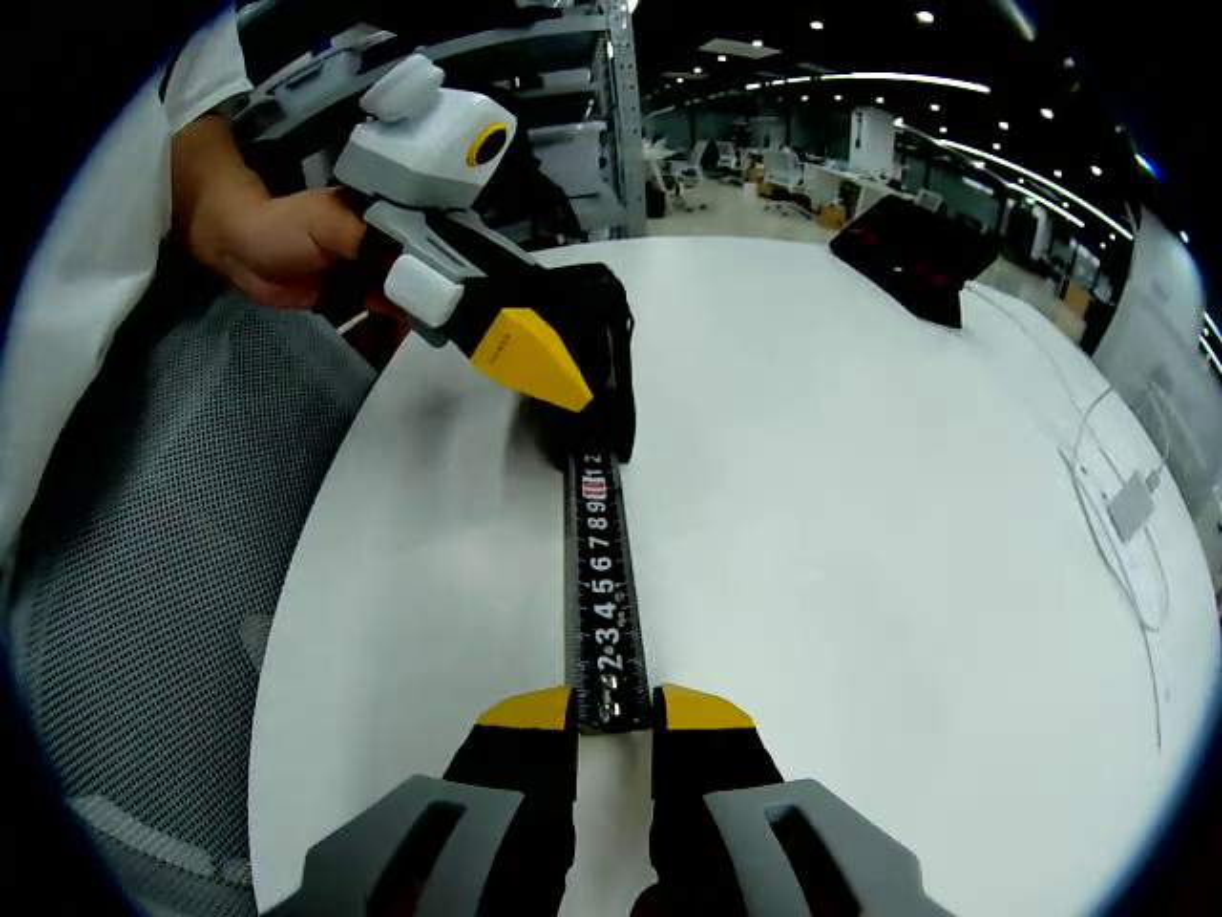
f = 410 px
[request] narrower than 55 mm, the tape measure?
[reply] Yep.
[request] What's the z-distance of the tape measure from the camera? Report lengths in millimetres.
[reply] 111 mm.
